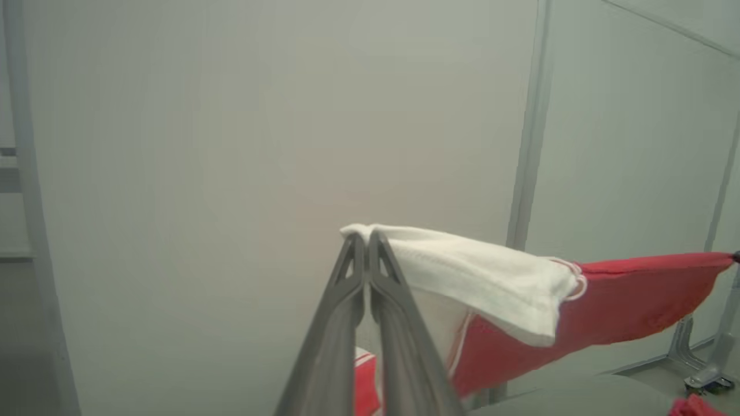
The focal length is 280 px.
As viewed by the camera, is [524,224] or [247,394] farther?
[524,224]

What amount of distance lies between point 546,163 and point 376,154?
1.074ft

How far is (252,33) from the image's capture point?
1.164 ft

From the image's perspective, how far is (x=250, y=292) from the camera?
424 millimetres

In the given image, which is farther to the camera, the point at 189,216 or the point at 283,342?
the point at 283,342

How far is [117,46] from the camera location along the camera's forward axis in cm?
32.3

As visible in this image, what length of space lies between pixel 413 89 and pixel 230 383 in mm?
549

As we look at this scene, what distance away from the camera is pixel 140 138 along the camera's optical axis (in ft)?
1.146

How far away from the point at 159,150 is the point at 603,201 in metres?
0.784

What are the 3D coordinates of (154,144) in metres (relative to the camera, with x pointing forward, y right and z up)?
(0.355, -0.273, 0.098)

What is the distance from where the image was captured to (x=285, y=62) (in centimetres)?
37.2

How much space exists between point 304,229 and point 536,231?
0.455 m

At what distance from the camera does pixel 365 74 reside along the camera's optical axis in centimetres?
40.0

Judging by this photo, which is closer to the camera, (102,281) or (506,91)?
(102,281)

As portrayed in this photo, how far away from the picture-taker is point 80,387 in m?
0.400

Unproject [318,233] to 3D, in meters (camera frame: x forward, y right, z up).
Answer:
(0.427, -0.075, -0.018)

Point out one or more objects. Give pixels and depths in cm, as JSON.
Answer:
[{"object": "white sleeve", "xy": [480, 278], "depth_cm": 11.4}]

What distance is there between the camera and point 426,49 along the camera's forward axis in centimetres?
41.3
